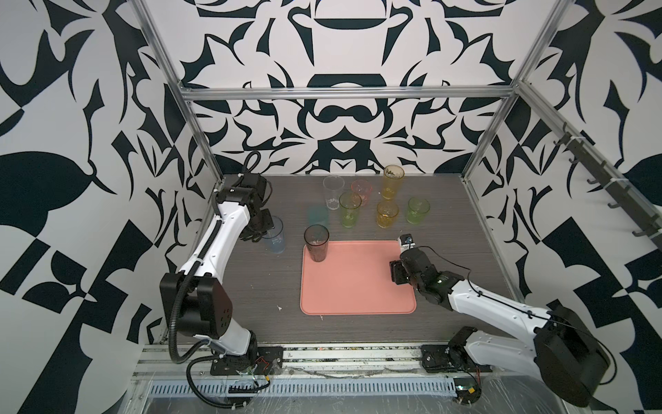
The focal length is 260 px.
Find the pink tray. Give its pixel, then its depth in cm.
(354, 277), 93.6 cm
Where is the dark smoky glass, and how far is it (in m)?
(317, 237), 0.876 m
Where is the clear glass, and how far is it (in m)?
(333, 190), 1.045 m
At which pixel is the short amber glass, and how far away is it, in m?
(385, 208), 1.012 m
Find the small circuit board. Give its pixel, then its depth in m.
(467, 390), 0.717 m
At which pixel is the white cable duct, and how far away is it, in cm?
(367, 387), 71.7 cm
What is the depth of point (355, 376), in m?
0.733
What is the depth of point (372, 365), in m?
0.750
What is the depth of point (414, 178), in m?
1.266
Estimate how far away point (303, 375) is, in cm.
73.2
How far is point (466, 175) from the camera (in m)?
1.268
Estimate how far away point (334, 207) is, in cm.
110.5
